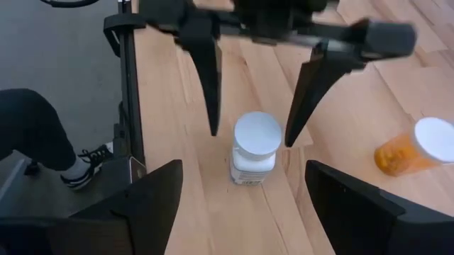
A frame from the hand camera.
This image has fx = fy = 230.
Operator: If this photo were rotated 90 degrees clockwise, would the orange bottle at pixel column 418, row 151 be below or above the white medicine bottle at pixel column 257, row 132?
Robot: Below
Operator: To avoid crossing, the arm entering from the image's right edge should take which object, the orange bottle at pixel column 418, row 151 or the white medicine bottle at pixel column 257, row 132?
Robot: The orange bottle
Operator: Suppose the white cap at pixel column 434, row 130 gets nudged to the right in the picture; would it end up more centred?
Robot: No
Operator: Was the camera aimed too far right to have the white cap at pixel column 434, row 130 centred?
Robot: No
